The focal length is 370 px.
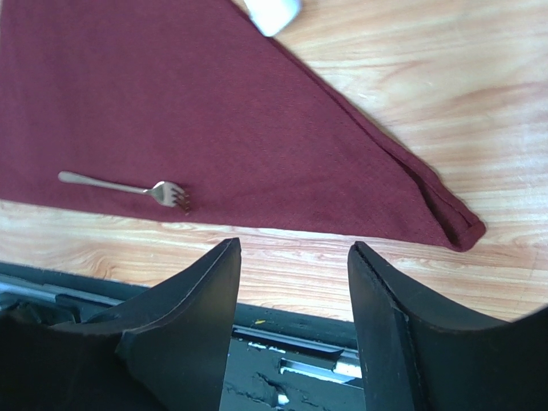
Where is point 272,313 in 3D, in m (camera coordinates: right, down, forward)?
(-0.001, 0.102, 0.351)

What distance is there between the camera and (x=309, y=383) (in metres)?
0.326

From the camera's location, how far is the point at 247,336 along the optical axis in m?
0.361

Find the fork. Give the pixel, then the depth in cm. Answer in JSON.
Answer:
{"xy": [126, 186], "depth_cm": 38.4}

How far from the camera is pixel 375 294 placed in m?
0.094

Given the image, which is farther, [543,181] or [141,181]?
[141,181]

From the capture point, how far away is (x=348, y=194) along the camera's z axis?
0.261 metres

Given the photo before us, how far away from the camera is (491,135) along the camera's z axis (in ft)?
0.684

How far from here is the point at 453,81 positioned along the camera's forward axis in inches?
8.34

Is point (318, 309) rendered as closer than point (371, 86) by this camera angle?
No

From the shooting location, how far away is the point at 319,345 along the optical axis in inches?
13.04

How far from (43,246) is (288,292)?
0.376 m

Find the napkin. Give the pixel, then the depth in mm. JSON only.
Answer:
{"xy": [190, 112], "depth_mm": 318}

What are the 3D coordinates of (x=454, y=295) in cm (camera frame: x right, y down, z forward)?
(12.3, 6.1, 24.3)

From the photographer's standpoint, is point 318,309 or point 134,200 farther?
point 134,200

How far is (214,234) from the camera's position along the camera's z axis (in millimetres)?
343

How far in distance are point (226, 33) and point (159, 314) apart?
25.7 centimetres

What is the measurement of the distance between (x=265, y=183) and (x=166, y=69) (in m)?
0.133

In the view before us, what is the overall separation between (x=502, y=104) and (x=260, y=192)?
178mm
